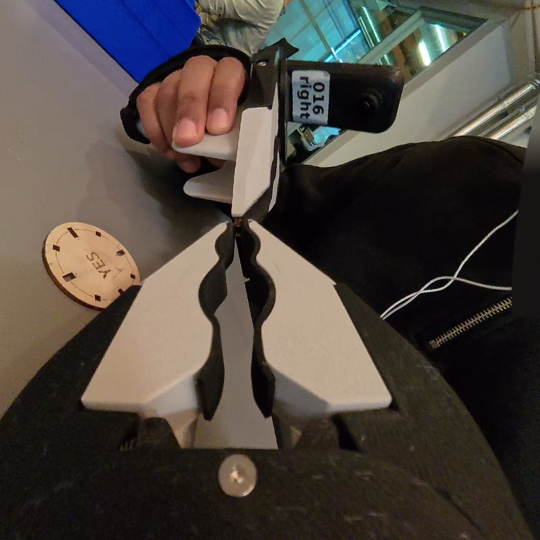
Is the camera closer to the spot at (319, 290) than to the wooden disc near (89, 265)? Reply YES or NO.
YES
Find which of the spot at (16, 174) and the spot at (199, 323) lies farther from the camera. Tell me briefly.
The spot at (16, 174).
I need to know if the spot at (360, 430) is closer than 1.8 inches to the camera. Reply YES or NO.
NO
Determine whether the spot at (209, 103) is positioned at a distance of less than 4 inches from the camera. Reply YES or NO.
NO
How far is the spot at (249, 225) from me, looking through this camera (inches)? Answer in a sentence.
I'd say 5 inches.
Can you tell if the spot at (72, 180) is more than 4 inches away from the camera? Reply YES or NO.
YES
